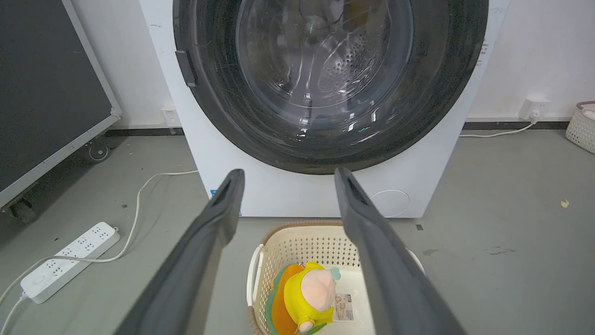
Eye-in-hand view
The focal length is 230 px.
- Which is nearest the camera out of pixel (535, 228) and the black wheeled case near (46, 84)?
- pixel (535, 228)
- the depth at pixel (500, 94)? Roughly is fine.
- about 94 cm
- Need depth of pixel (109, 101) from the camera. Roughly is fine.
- about 101 cm
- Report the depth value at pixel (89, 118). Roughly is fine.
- about 91 cm
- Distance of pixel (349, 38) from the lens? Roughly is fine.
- about 42 cm
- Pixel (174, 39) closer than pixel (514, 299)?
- yes
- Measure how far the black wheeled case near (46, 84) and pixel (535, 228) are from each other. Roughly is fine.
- about 164 cm
